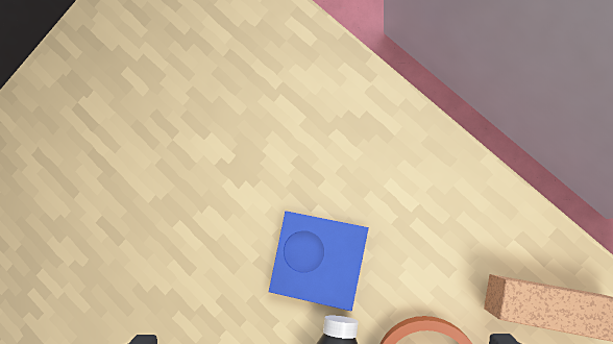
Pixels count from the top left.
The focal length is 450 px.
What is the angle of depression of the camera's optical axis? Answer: 76 degrees
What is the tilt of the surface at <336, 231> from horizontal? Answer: 0 degrees
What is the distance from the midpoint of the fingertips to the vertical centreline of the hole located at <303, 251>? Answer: 6.3 cm
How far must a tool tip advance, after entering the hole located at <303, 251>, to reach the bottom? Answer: 0.4 cm
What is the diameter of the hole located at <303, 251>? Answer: 4.0 cm
